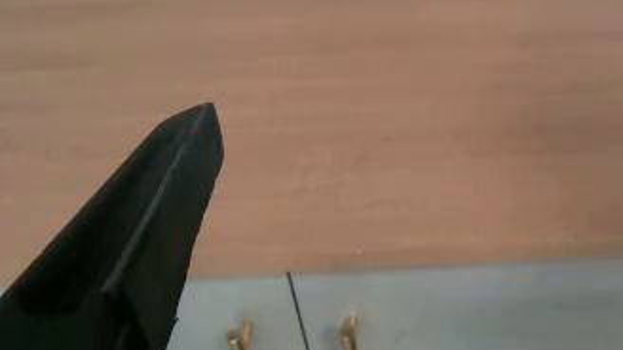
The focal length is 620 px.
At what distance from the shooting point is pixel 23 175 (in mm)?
511

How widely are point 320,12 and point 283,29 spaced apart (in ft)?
0.157

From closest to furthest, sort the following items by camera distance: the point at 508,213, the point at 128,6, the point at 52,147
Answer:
the point at 508,213 < the point at 52,147 < the point at 128,6

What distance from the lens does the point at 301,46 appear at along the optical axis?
60.6cm

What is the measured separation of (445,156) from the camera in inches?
18.21

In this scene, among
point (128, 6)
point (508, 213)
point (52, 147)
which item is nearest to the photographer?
point (508, 213)

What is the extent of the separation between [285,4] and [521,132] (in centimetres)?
31.6

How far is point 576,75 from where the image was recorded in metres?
0.518

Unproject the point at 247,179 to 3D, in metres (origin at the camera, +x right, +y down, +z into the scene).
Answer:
(-0.045, 0.003, 0.474)

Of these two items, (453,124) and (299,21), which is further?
(299,21)

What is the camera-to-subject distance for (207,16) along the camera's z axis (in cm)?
67.3

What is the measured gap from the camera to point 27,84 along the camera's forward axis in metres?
0.611

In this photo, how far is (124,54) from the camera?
2.077 ft

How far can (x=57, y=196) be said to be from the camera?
0.488 metres

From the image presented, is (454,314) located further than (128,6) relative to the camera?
No

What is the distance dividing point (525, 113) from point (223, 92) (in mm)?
259

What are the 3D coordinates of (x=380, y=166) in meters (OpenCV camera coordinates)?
(0.053, -0.007, 0.465)

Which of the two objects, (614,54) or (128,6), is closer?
(614,54)

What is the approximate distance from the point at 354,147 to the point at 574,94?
19.4cm

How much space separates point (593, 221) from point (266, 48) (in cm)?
35.0

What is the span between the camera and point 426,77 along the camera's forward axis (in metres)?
0.542

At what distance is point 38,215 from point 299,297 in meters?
0.196

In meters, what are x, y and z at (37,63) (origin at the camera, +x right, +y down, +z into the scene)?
(-0.260, -0.108, 0.639)
